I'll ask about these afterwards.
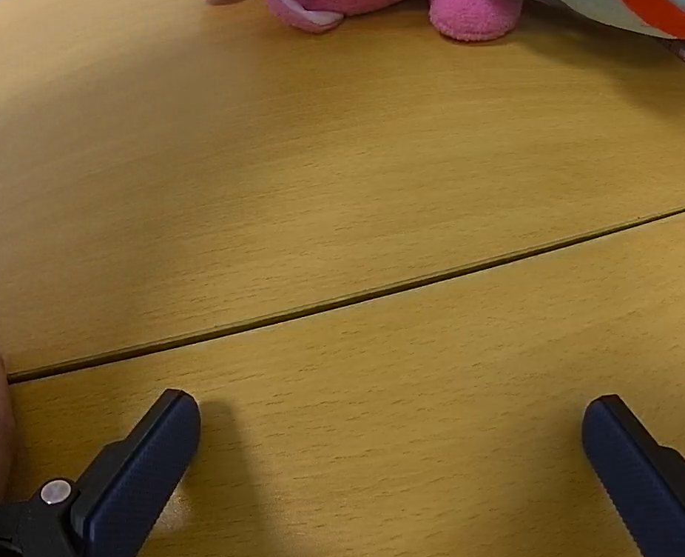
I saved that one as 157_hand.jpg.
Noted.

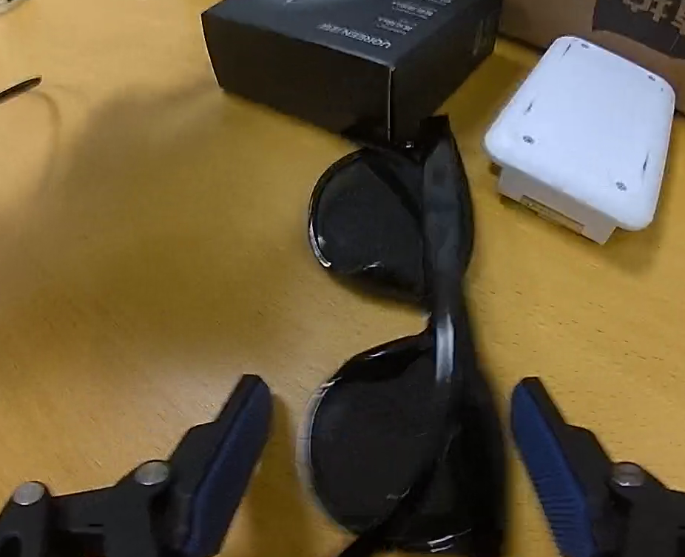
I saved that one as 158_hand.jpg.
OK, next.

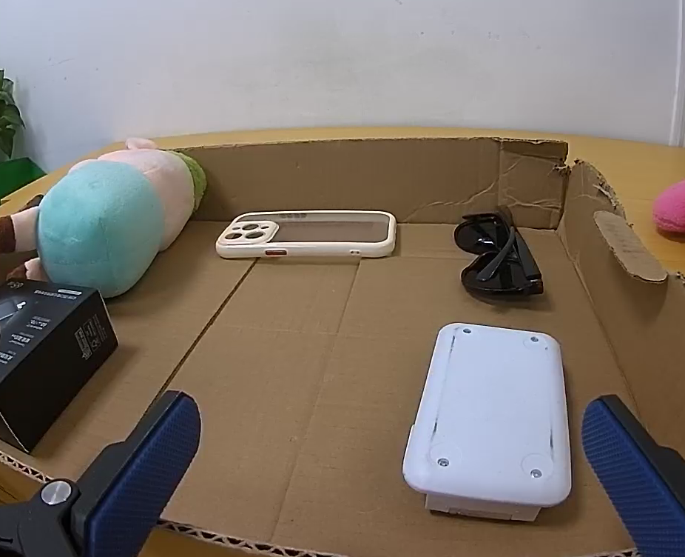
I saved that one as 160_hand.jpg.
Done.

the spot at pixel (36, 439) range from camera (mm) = 199
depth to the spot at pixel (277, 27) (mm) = 848
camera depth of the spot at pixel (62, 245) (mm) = 292
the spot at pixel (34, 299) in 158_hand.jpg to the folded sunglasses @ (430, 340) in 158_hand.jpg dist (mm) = 147
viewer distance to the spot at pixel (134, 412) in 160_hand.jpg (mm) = 229
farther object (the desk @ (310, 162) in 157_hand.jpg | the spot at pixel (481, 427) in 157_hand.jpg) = desk @ (310, 162) in 157_hand.jpg
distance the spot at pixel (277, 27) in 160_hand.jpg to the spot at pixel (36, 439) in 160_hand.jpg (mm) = 890
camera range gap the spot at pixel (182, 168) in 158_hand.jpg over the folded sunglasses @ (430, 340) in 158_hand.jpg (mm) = 51
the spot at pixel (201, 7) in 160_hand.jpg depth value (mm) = 841
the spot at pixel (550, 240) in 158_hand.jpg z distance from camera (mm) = 145
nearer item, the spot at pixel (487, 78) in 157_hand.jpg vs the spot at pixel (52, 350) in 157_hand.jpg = spot at pixel (52, 350) in 157_hand.jpg
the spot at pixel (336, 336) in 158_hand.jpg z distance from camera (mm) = 134
